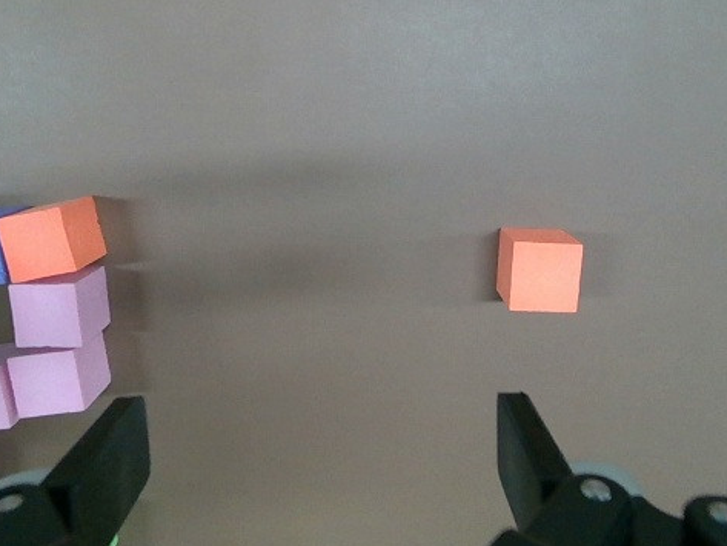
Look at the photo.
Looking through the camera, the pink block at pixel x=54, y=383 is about 21 in away.
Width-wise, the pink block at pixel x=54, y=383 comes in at 2 in.
